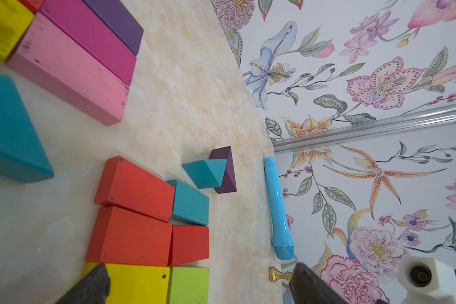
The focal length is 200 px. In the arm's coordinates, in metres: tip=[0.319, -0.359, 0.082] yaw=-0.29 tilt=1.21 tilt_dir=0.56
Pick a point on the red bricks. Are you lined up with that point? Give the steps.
Red bricks: pixel (131, 232)
Spot straight below the gripper: (120, 266)
Offset right in the picture ≈ 0.005 m
Offset up in the picture ≈ 0.018 m
Picture right, in the arm's axes = (cos(yaw), sin(yaw)) = (cos(-0.29), sin(-0.29)) = (0.958, -0.286)
Picture up, in the arm's axes = (-sin(yaw), cos(yaw)) = (0.286, 0.958)
Move = offset right × picture right + offset up × picture up = 0.005 × (0.958, -0.286) + 0.018 × (0.286, 0.958) = (0.010, 0.016) m
New position = tip + move = (0.319, -0.359) + (0.010, 0.016) = (0.329, -0.343) m
Length of the move = √(0.010² + 0.016²) = 0.019 m
Lined up (within 0.02 m)? 0.019 < 0.02, so yes
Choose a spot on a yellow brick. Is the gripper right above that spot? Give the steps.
Yellow brick: pixel (137, 294)
Spot straight below the gripper: (120, 266)
Offset right in the picture ≈ 0.014 m
Offset up in the picture ≈ -0.017 m
Picture right, in the arm's axes = (cos(yaw), sin(yaw)) = (cos(-0.29), sin(-0.29)) = (0.958, -0.286)
Picture up, in the arm's axes = (-sin(yaw), cos(yaw)) = (0.286, 0.958)
Move = offset right × picture right + offset up × picture up = 0.014 × (0.958, -0.286) + (-0.017) × (0.286, 0.958) = (0.009, -0.020) m
New position = tip + move = (0.319, -0.359) + (0.009, -0.020) = (0.328, -0.379) m
Length of the move = √(0.009² + (-0.020)²) = 0.022 m
Lined up (within 0.02 m)? 0.022 ≥ 0.02, so no
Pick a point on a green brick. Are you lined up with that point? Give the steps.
Green brick: pixel (188, 288)
Spot straight below the gripper: (120, 266)
Offset right in the picture ≈ 0.071 m
Offset up in the picture ≈ -0.025 m
Picture right, in the arm's axes = (cos(yaw), sin(yaw)) = (cos(-0.29), sin(-0.29)) = (0.958, -0.286)
Picture up, in the arm's axes = (-sin(yaw), cos(yaw)) = (0.286, 0.958)
Move = offset right × picture right + offset up × picture up = 0.071 × (0.958, -0.286) + (-0.025) × (0.286, 0.958) = (0.061, -0.044) m
New position = tip + move = (0.319, -0.359) + (0.061, -0.044) = (0.380, -0.403) m
Length of the move = √(0.061² + (-0.044)²) = 0.075 m
Lined up (within 0.02 m)? 0.075 ≥ 0.02, so no
